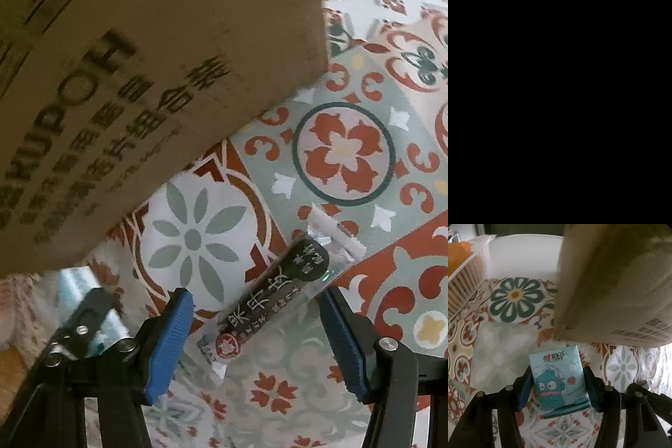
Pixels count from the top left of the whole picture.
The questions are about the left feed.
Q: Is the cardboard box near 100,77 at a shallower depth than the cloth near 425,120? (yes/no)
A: yes
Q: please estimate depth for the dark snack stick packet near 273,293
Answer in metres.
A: 0.114 metres
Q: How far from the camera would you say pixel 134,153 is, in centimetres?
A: 10.8 centimetres
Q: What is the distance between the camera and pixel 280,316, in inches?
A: 4.6 inches
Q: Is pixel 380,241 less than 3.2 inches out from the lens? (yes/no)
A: no
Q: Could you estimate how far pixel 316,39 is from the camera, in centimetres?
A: 8.6 centimetres
